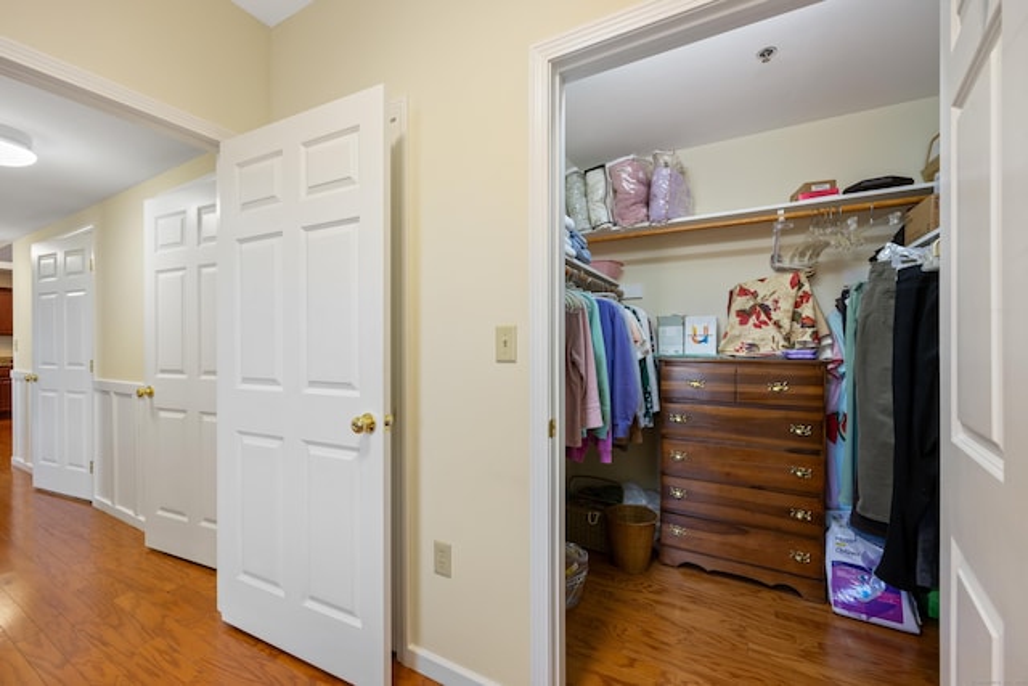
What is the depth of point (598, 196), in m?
2.568
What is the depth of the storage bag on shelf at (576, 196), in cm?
261.7
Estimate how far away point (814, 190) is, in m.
2.234
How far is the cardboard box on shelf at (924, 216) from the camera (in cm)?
179.2
